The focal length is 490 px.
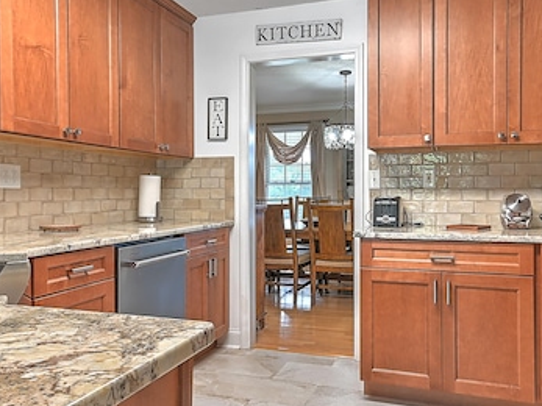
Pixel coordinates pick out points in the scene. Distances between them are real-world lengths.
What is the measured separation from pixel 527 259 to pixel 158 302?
184cm

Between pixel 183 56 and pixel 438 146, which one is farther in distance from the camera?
pixel 183 56

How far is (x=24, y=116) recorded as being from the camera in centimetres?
218

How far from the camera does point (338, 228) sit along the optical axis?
4.55 meters

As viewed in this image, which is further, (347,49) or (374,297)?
(347,49)

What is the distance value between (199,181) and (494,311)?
84.2 inches

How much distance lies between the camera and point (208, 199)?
3.54m

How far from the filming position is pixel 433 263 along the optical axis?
2.40 m

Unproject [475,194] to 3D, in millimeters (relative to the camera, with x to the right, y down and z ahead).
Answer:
(1237, -52, 2891)

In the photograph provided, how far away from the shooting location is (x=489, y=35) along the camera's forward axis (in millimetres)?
2541

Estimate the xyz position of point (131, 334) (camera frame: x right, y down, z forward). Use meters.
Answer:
(-0.19, 0.19, 0.70)

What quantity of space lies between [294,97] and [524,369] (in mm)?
5055

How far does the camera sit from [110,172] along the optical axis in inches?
130

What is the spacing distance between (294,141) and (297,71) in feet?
7.51

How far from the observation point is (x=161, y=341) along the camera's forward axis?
26.4 inches

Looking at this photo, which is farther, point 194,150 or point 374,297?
point 194,150

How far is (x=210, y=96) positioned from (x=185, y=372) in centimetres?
296

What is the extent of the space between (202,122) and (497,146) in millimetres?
1990

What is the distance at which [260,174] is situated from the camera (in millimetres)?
7479

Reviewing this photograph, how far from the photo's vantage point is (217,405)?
8.17 feet

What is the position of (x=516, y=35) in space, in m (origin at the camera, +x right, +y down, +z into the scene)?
(1.29, -0.88, 2.49)
